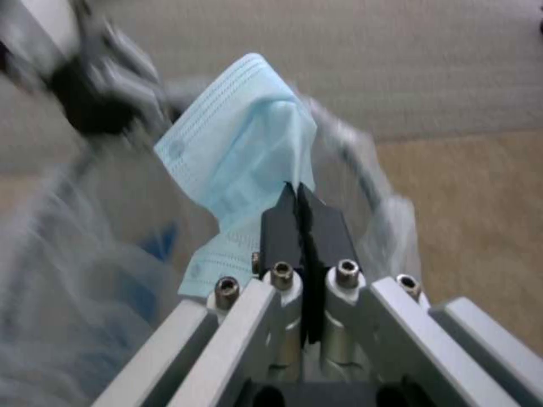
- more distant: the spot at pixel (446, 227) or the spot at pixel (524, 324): the spot at pixel (446, 227)
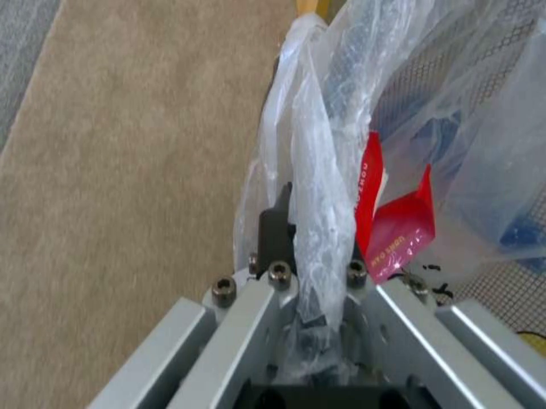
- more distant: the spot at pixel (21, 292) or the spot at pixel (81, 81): the spot at pixel (81, 81)
